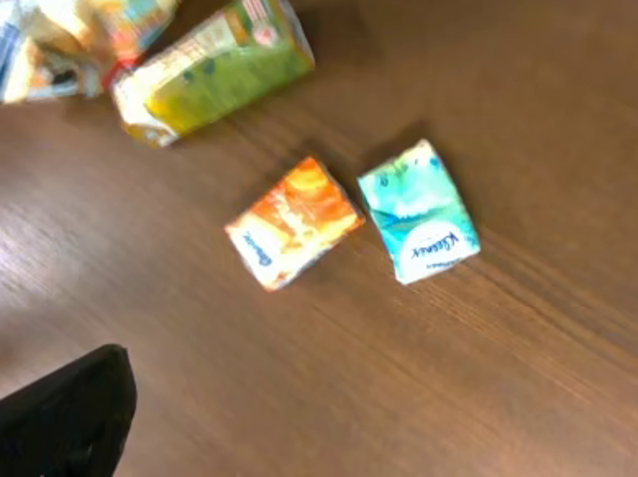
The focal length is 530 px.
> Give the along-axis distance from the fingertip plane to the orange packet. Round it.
Along where the gripper points, the separation between its tips and the orange packet is 8 inches.
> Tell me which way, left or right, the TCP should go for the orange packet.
The orange packet is positioned to the gripper's left.
